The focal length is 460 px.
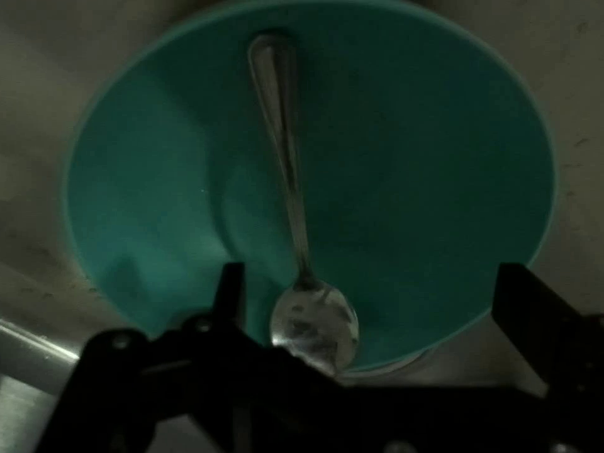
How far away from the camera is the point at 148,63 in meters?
0.146

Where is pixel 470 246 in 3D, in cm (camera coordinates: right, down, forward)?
(6.9, 0.8, 19.4)

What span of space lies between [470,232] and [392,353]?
0.069 metres

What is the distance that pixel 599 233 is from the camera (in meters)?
0.257

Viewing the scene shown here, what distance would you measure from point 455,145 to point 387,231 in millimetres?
67

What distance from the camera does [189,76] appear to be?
17.6 cm

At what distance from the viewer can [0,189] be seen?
9.27 inches

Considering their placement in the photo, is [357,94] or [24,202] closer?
[357,94]

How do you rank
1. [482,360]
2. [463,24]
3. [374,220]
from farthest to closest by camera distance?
[482,360] → [374,220] → [463,24]

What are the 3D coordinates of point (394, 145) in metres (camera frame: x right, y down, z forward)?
(0.040, -0.036, 0.204)

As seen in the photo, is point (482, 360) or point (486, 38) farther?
point (482, 360)

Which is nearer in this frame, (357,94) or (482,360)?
(357,94)

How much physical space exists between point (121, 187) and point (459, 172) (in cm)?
13.6

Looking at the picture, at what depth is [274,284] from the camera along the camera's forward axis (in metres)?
0.256

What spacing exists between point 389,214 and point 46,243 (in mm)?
193

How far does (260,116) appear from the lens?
204 millimetres

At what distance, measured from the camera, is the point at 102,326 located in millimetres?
294

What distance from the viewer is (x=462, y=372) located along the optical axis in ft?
1.133

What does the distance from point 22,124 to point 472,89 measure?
7.74 inches

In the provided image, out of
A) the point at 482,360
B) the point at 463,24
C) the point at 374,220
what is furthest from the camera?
the point at 482,360

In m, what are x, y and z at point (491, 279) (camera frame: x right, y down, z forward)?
(0.076, 0.021, 0.189)

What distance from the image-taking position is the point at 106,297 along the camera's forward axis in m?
0.186

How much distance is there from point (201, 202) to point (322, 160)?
0.208ft
